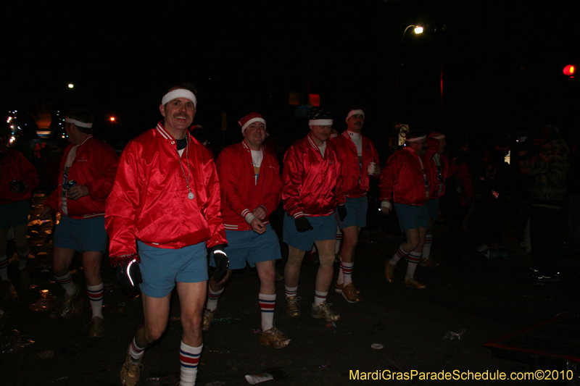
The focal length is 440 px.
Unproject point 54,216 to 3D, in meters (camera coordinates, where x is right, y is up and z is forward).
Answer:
(-4.66, -0.47, 8.75)

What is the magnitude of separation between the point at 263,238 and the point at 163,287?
4.52 feet

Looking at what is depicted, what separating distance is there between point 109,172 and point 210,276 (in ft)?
5.61

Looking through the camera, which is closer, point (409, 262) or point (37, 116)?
point (409, 262)

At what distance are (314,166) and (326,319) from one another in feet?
5.56

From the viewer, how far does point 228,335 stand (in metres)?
4.52

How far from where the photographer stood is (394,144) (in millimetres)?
13164

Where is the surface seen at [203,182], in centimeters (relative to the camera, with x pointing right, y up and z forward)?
(-64, 8, 325)

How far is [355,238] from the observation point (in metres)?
5.54

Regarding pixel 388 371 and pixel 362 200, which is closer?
pixel 388 371

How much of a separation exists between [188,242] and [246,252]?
127 centimetres

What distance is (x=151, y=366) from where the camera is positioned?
382 centimetres

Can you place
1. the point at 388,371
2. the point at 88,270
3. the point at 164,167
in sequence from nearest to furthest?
the point at 164,167 < the point at 388,371 < the point at 88,270

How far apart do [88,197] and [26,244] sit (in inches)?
103

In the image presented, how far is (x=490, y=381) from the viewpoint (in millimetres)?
3600

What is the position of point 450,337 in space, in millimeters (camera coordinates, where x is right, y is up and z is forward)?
(1614, -1450, 4438)

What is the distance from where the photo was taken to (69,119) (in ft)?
14.9

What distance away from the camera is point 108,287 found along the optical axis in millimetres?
6195

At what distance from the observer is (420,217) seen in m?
6.02

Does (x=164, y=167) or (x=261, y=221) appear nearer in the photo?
(x=164, y=167)

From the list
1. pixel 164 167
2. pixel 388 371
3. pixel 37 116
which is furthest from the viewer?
pixel 37 116

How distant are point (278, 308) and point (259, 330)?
2.37 ft

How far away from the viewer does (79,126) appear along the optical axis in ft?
15.0
